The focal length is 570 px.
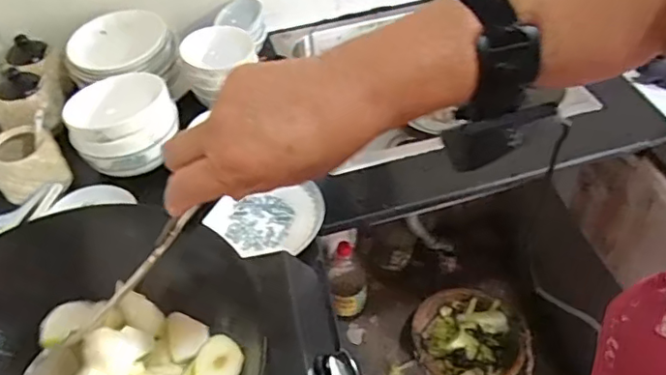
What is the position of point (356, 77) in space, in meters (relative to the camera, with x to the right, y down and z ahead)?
(0.013, -0.060, 0.312)

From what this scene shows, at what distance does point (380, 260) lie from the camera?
64.17 inches

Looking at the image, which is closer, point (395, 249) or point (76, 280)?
point (76, 280)

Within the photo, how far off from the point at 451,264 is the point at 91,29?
107.8 centimetres

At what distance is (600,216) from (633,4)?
894 millimetres

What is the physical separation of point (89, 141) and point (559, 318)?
1188mm

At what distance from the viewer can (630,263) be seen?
1088mm

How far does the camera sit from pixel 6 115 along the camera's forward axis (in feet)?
2.902

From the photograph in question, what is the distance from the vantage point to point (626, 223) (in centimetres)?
105.7

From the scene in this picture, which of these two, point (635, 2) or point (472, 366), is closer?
point (635, 2)

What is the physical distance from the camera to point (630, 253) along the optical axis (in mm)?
1083

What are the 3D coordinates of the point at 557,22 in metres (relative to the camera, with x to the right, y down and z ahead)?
(0.122, -0.090, 0.312)

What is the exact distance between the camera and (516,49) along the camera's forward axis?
0.312 meters

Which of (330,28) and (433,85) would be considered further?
(330,28)

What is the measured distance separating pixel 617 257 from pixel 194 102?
845mm

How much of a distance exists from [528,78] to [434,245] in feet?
3.678

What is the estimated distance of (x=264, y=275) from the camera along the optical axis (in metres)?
0.609

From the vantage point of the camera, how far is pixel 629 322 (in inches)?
12.16

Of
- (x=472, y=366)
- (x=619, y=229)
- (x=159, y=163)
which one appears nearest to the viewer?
(x=159, y=163)

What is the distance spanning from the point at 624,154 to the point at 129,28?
81.4cm

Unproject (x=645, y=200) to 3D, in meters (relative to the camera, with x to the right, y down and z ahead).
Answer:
(0.542, 0.023, 0.990)

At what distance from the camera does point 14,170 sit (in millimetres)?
780

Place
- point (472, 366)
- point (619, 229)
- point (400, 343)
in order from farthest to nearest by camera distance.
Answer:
point (400, 343), point (472, 366), point (619, 229)
